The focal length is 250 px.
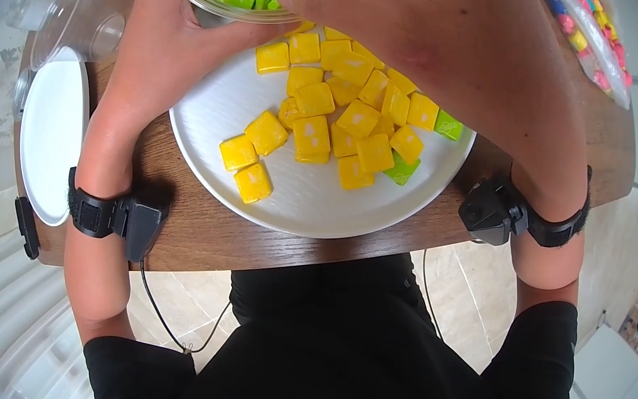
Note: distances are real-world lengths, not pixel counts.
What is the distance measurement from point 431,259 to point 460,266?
169mm

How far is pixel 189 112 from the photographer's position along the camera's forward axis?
0.163 meters

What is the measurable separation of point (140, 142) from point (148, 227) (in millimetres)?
81

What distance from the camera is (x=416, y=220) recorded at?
0.194m

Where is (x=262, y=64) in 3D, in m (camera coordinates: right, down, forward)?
(-0.039, -0.095, 0.154)

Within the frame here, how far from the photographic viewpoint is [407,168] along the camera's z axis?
0.541 feet

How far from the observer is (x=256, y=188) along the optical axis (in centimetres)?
16.9

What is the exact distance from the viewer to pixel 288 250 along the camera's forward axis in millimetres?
203

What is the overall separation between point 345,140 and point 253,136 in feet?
0.199

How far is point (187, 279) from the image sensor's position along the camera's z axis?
41.67 inches

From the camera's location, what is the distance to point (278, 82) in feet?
0.529

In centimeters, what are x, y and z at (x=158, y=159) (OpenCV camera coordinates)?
(-14.0, -3.6, 18.5)

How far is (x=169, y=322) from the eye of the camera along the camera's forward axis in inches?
42.45

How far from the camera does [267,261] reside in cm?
20.5

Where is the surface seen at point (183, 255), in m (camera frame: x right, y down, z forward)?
(-0.126, 0.051, 0.204)
